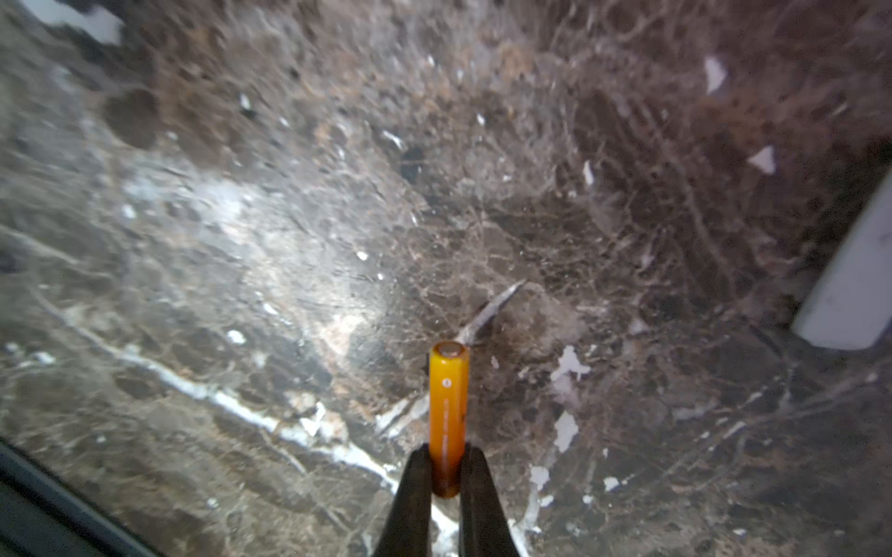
Pushing the marble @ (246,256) from its left side in the image, would it travel toward the middle or the edge of the photo?
the middle
To crop this photo so the marble is cut out but the orange battery @ (450,354) stays in, which side should be trimmed: right or left?
left
